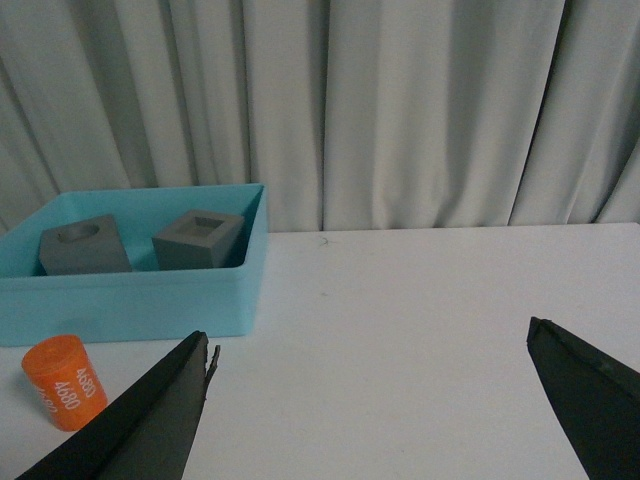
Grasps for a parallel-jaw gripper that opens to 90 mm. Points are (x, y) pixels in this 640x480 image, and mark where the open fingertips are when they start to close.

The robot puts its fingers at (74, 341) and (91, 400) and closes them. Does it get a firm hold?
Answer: Yes

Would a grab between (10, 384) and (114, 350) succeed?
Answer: Yes

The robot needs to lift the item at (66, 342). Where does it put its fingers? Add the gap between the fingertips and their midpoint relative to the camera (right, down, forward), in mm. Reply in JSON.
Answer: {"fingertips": [[21, 399], [102, 356]], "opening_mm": 68, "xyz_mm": [-234, 121, 360]}

